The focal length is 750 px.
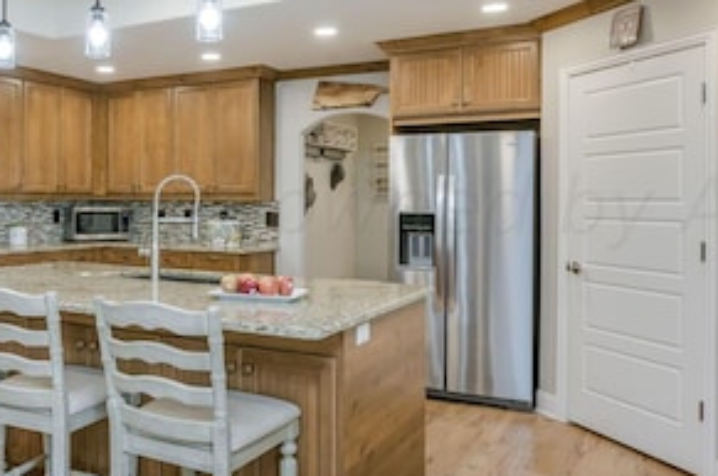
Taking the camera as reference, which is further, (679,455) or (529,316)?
(529,316)

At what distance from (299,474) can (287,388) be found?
314 mm

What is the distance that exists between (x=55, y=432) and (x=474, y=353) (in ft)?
10.2

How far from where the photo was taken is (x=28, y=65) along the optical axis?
18.3 feet

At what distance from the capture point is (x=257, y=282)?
306 centimetres

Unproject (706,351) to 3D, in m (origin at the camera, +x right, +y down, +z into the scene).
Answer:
(1.54, 0.51, 3.90)

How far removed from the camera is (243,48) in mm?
5318

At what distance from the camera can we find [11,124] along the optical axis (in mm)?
5663

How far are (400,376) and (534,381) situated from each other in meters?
2.00

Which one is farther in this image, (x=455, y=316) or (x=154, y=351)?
(x=455, y=316)

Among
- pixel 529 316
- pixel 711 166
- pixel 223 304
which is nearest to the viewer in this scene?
pixel 223 304

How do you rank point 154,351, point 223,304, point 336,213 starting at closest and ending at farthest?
point 154,351
point 223,304
point 336,213

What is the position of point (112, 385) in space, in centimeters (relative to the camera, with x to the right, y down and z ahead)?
(-81, 49, 237)

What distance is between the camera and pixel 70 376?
111 inches

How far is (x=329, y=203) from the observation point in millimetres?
7168

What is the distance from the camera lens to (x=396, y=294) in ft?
10.6

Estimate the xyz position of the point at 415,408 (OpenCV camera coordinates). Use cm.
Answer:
(22, 74, 344)

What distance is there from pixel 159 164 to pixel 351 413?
4.27 meters

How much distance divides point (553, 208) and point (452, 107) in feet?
3.06

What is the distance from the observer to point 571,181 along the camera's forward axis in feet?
15.2

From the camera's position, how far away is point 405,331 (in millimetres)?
3279

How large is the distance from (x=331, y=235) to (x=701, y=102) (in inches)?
152

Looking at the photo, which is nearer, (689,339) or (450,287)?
(689,339)
